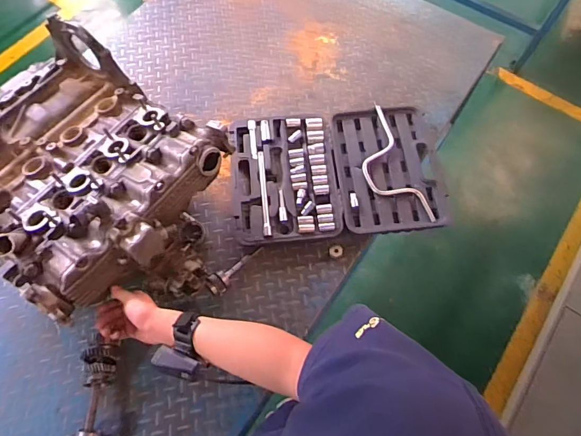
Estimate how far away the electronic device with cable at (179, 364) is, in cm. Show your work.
Edge pixels: (154, 353), (196, 373)
Physical size ≈ 7.1 cm
Size in pixels = √((196 - 154)² + (373 - 353)²) = 47 px
Focal length ≈ 400 px
Depth = focal length · physical size / size in pixels = 400 · 7.1 / 47 = 60.4 cm
